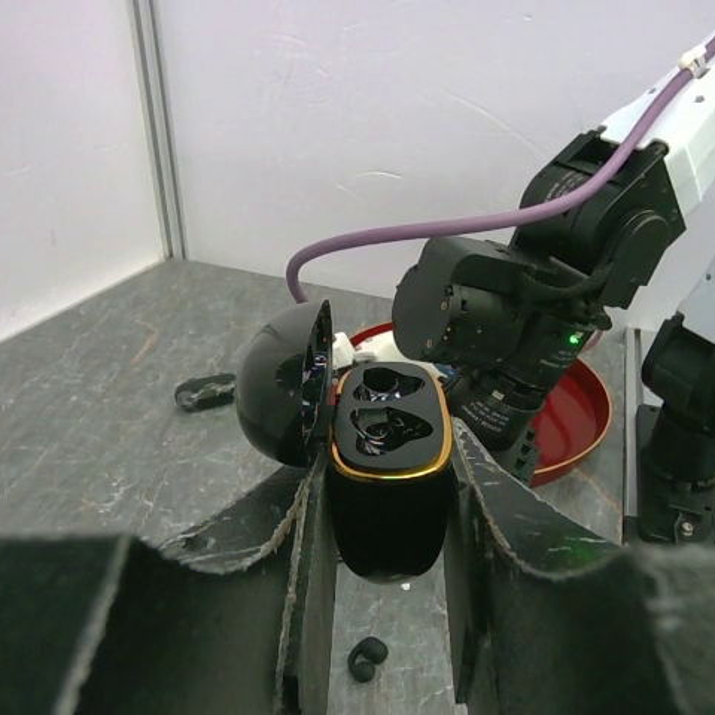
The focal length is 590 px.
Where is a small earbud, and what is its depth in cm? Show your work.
Pixel: (373, 651)
Edge pixels: (353, 677), (377, 640)
Size in pixels = √((377 - 353)² + (677 - 640)²) = 44 px
Physical size ≈ 2.6 cm
Distance from the camera = focal length · physical size / size in pixels = 590 · 2.6 / 44 = 34.9 cm
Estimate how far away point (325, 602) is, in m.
0.098
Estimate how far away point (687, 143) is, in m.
0.309
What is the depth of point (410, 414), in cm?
12.7
